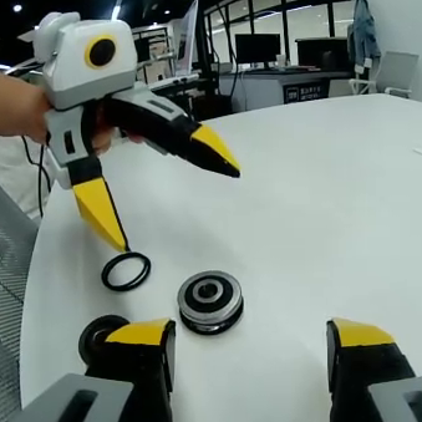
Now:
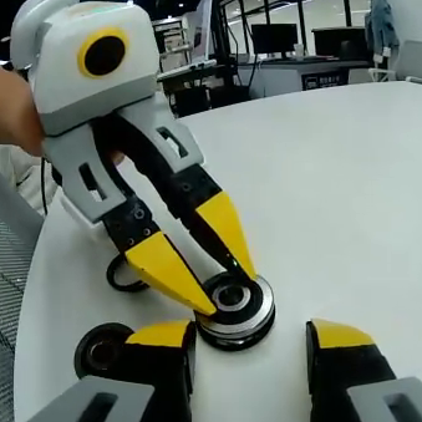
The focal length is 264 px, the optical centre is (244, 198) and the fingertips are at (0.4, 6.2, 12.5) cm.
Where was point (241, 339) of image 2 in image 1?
[216, 324]
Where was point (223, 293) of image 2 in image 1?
[202, 288]
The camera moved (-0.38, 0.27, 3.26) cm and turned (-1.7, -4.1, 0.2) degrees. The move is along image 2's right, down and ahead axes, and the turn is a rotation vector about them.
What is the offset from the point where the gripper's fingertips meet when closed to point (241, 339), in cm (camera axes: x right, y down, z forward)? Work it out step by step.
In image 1: (216, 324)
Lens distortion: significant, but it mostly cancels in the depth
Corrected for the turn = (216, 324) rotated by (1.7, 4.1, -0.2) degrees = (236, 314)
Shift in y = 314 - 339 = -25 px
Pixels from centre = 314 - 198 = 116 px
Depth = (focal length · move down - pixels from centre · move ahead) / shift = (264 · 0.27 - 116 · 3.26) / (-25) = (71.28 - 378.16) / (-25) = -306.88 / (-25) = 12.3 cm
Right of the camera ≈ -0.1 cm
Down from the camera ≈ 7.3 cm
From the fingertips = (right, down, depth) - fingertips = (-0.1, 7.3, 12.3) - (0.4, 6.2, 12.5) = (-0.5, 1.1, -0.2) cm
Would the fingertips close on that exact spot? maybe
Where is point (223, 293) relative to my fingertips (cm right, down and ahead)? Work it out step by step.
In image 1: (202, 288)
Lens distortion: small
Corrected for the turn = (202, 288) rotated by (1.7, 4.1, -0.2) degrees = (222, 279)
Shift in y = 279 - 293 = -14 px
Pixels from centre = 279 - 198 = 81 px
Depth = (focal length · move down - pixels from centre · move ahead) / shift = (264 · 0.27 - 81 · 3.26) / (-14) = (71.28 - 264.06) / (-14) = -192.78 / (-14) = 13.8 cm
Right of the camera ≈ -1.2 cm
Down from the camera ≈ 5.2 cm
From the fingertips = (right, down, depth) - fingertips = (-1.2, 5.2, 13.8) - (0.4, 6.2, 12.5) = (-1.6, -1.0, 1.3) cm
Would the fingertips close on that exact spot? maybe
